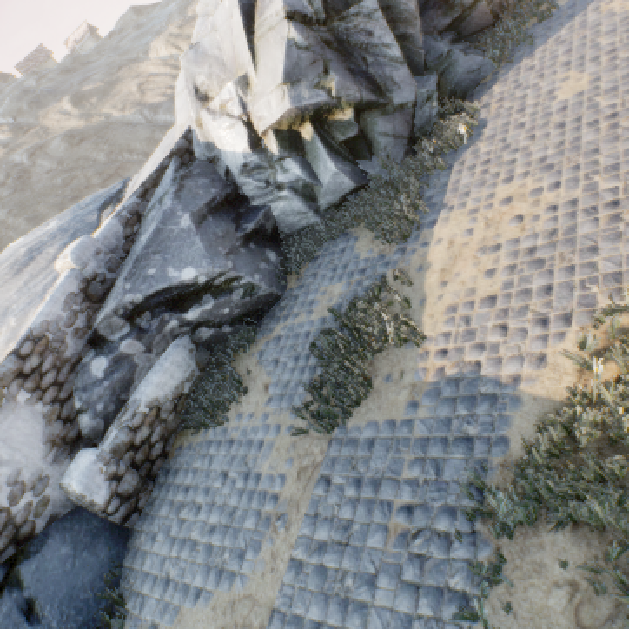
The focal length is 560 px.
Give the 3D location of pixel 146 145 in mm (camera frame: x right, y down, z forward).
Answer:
(-13922, -14174, 44072)

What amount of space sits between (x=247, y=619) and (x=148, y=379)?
14.8 feet

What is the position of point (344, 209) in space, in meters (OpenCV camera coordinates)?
(0.61, -2.22, 11.25)

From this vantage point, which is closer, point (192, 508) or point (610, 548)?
point (610, 548)

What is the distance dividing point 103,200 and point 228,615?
46.5 feet

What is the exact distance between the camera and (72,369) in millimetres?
9630

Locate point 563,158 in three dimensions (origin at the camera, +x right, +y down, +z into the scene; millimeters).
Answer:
(3686, -2347, 8134)

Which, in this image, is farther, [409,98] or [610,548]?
[409,98]

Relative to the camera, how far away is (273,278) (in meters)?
11.0

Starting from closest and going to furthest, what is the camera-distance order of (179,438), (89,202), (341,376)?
(341,376) → (179,438) → (89,202)

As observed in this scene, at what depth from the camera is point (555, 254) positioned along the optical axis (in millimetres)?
7069

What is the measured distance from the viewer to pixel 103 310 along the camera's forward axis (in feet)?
32.9

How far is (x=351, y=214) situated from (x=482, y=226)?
3077mm

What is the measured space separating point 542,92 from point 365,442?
22.9 feet

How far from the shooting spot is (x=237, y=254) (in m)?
10.9

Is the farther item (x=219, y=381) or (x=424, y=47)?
(x=424, y=47)

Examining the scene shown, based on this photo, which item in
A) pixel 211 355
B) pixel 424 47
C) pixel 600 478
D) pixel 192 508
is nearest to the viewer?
pixel 600 478

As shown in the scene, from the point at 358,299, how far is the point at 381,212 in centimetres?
214

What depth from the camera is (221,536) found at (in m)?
7.69

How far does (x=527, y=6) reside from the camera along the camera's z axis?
12.0 metres

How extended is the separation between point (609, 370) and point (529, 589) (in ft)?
7.08

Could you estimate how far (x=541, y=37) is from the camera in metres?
11.1

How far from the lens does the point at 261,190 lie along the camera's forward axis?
38.8 ft
